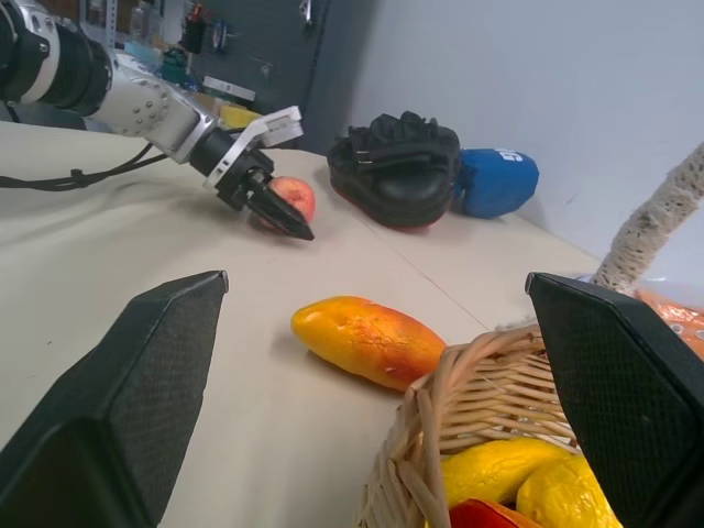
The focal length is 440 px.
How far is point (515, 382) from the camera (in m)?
0.215
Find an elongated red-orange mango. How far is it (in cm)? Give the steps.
Position in the image: (358, 334)
Endpoints: (352, 372), (379, 304)
Size in the image = sqrt((379 - 352)^2 + (372 - 304)^2) = 73 px
Physical size ≈ 4.8 cm
Distance = focal length * physical size / size in the image = 440 * 4.8 / 73 = 28.9 cm
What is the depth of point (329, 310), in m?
0.285
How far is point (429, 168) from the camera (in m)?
0.565
